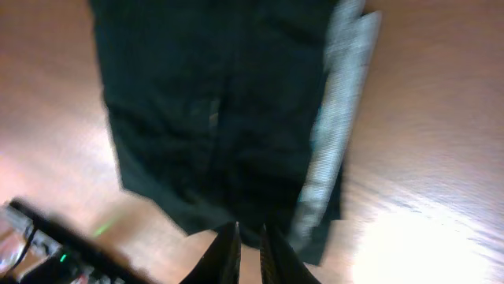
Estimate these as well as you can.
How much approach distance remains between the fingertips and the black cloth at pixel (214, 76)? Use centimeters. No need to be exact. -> 19 centimeters
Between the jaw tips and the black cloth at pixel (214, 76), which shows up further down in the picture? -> the jaw tips
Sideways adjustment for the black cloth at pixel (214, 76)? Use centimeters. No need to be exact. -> left by 4 centimeters
